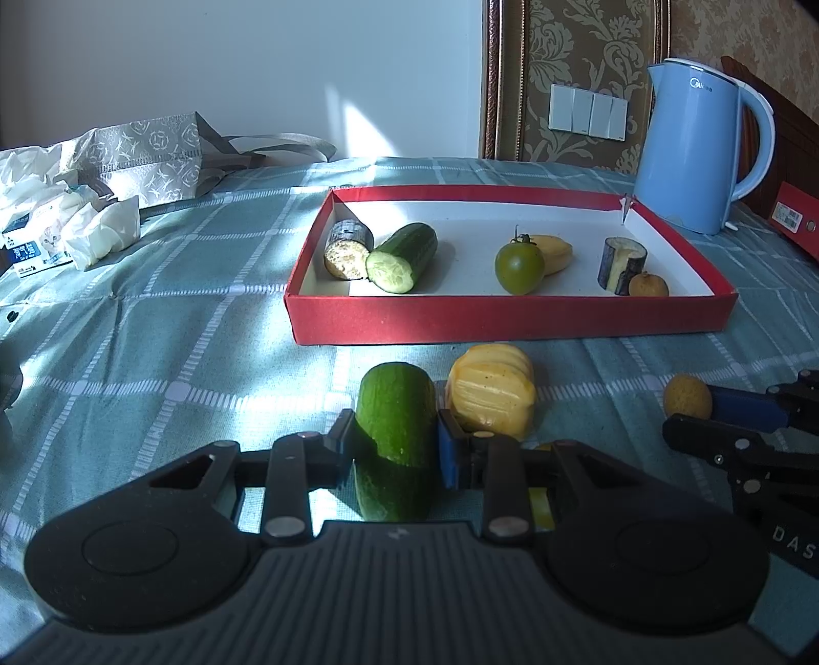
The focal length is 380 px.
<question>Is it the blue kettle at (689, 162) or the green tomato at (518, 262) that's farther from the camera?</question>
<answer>The blue kettle.</answer>
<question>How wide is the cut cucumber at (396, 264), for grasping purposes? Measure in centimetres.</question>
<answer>Roughly 3.2 centimetres.</answer>
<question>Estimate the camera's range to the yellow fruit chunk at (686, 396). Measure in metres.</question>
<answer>Roughly 0.142 metres.</answer>
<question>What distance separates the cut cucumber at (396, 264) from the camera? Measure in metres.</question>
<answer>Roughly 0.233 metres.</answer>
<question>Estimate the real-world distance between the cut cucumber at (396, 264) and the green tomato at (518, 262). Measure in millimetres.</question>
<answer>Roughly 77 millimetres.</answer>
